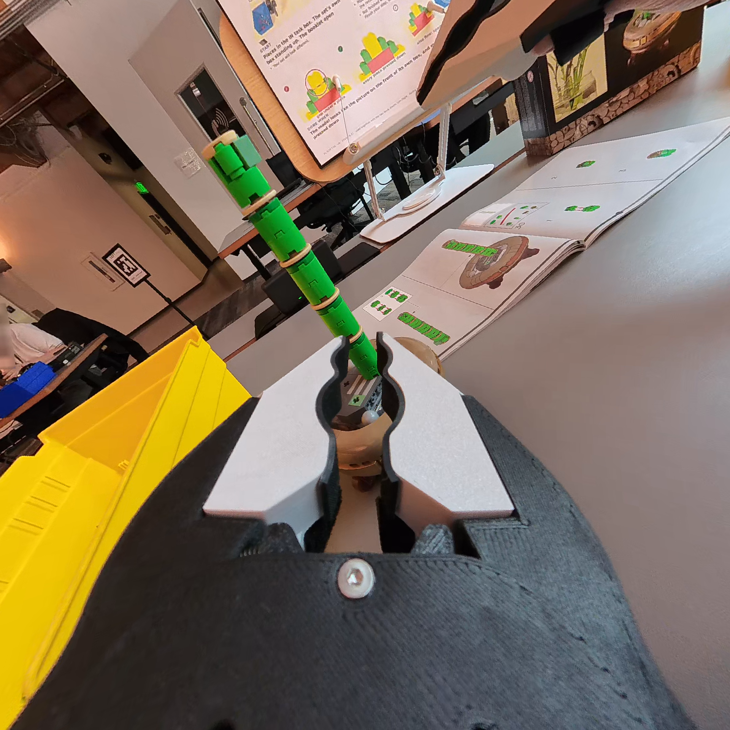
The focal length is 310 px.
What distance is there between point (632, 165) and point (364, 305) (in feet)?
1.010

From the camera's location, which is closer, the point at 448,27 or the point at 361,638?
the point at 361,638

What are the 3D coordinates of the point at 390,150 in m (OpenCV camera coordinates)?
(0.128, -1.087, 1.554)

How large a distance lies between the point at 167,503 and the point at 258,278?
15.417ft

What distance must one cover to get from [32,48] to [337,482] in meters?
6.056

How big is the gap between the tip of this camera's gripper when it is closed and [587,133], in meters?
0.495

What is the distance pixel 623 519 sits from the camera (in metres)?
0.129

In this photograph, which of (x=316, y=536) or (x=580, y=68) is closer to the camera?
(x=316, y=536)

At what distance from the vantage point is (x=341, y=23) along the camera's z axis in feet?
1.296

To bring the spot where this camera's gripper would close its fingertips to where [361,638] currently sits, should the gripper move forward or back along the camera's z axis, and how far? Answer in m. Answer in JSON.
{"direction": "back", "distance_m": 0.109}

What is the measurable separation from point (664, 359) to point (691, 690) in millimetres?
139

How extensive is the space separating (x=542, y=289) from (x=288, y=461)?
253 millimetres

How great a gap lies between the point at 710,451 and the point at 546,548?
0.438 feet

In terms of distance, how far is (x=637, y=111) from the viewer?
38.4 cm

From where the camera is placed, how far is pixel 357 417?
179 mm

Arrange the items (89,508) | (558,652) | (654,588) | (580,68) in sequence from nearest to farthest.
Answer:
(558,652) < (654,588) < (89,508) < (580,68)

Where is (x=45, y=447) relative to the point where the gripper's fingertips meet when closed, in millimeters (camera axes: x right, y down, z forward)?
(-339, 102, 172)

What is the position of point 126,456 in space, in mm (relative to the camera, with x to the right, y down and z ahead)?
(-283, 108, 364)

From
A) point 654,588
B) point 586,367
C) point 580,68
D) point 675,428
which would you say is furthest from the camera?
point 580,68

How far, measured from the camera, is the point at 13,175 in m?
4.934

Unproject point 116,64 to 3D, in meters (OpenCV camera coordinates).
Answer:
(-2.522, -3.050, 3.104)

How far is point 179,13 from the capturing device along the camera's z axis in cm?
288.5

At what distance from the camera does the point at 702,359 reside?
0.508ft

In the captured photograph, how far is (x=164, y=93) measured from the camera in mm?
3278

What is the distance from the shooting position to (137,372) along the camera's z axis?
32.4 cm

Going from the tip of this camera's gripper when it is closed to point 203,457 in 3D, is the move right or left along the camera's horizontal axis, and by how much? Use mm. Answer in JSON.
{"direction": "left", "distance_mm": 40}

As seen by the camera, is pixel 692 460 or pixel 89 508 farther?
pixel 89 508
